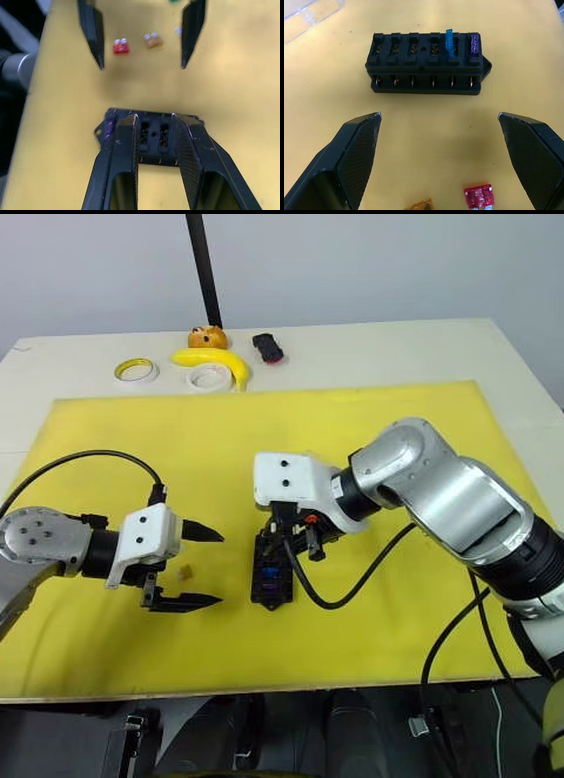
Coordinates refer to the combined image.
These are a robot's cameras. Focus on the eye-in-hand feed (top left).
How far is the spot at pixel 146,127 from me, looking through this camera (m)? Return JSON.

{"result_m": 0.146}

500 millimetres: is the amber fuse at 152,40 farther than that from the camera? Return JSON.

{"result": false}

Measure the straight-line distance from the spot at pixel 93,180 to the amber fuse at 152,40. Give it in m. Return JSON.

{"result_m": 0.181}

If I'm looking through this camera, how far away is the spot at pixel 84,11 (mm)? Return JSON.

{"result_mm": 133}

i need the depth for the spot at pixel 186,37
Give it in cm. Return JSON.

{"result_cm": 14.0}

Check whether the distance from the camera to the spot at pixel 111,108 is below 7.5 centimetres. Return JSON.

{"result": false}

